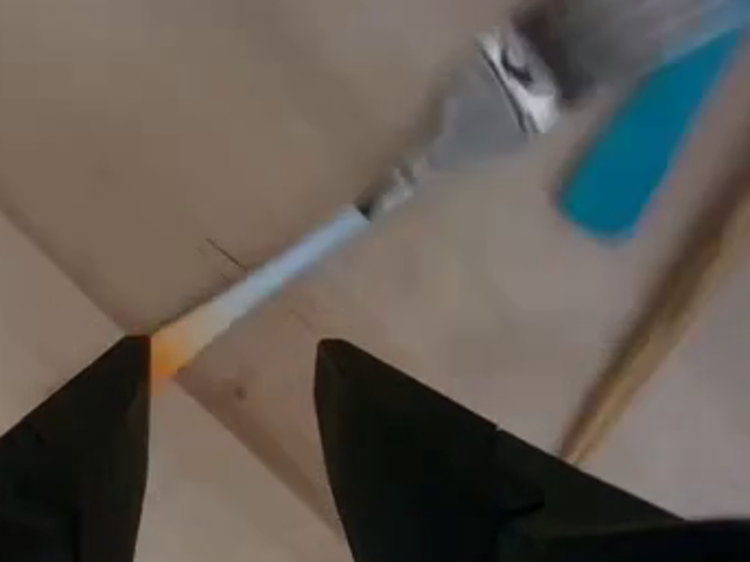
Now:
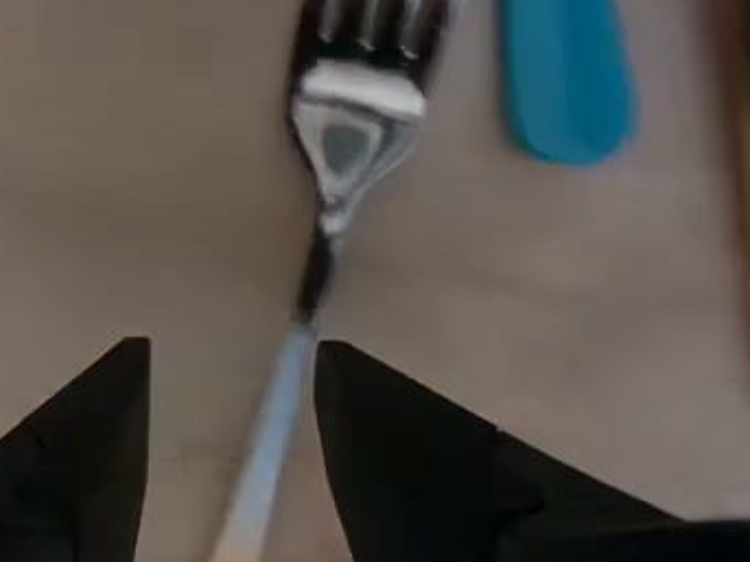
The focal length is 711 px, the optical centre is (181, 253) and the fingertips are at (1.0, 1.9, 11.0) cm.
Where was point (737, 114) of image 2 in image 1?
[678, 275]
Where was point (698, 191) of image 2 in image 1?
[624, 306]
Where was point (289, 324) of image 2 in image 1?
[339, 212]
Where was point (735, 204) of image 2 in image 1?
[634, 328]
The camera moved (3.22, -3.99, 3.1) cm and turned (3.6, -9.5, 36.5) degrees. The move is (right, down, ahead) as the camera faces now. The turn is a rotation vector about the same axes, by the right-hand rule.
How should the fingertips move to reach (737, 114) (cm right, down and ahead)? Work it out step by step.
In image 1: (678, 275)
Lens distortion: small
Corrected for the turn = (678, 275) rotated by (-3.6, 9.5, -36.5) degrees = (778, -55)
Parallax in y = -55 − 114 = -169 px
Pixels from centre = -55 − 253 = -308 px
Depth = (focal length × move down − pixels from centre × move ahead) ÷ parallax = (711 × (-3.99) − (-308) × 3.1) ÷ (-169) = (-2836.89 − (-954.8)) ÷ (-169) = -1882.09 ÷ (-169) = 11.1 cm
Right of the camera = (x − centre x) × depth ÷ focal length = (737 − 181) × 11.1 ÷ 711 = 8.7 cm
Down from the camera = (y − centre y) × depth ÷ focal length = (114 − 253) × 11.1 ÷ 711 = -2.2 cm
Offset = (right, down, depth) − fingertips = (8.7, -2.2, 11.1) − (1.0, 1.9, 11.0) = (7.7, -4.1, 0.1) cm
Would closing now pinch that exact spot? no
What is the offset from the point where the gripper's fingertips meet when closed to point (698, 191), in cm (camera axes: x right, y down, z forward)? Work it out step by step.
In image 1: (624, 306)
Lens distortion: small
Corrected for the turn = (624, 306) rotated by (-3.6, 9.5, -36.5) degrees = (746, 11)
Parallax in y = 11 − 191 = -180 px
Pixels from centre = 11 − 253 = -242 px
Depth = (focal length × move down − pixels from centre × move ahead) ÷ parallax = (711 × (-3.99) − (-242) × 3.1) ÷ (-180) = (-2836.89 − (-750.2)) ÷ (-180) = -2086.69 ÷ (-180) = 11.6 cm
Right of the camera ≈ 8.6 cm
Down from the camera ≈ -1.0 cm
Offset = (right, down, depth) − fingertips = (8.6, -1.0, 11.6) − (1.0, 1.9, 11.0) = (7.6, -2.9, 0.6) cm
Would closing now pinch that exact spot? no
